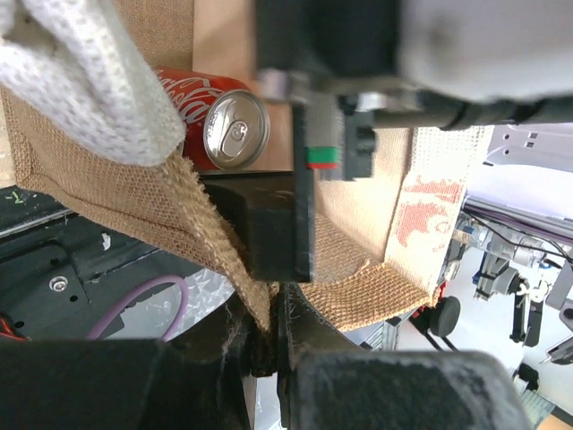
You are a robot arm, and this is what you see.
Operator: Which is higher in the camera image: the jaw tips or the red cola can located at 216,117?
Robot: The red cola can located at 216,117.
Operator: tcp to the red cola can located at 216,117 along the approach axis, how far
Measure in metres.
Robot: 0.111
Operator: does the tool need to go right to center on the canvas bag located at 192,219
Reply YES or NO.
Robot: NO.
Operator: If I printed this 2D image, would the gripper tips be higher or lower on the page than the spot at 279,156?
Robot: Lower.
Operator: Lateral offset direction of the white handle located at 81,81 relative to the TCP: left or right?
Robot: left
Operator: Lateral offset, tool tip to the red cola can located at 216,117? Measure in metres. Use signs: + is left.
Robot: +0.038
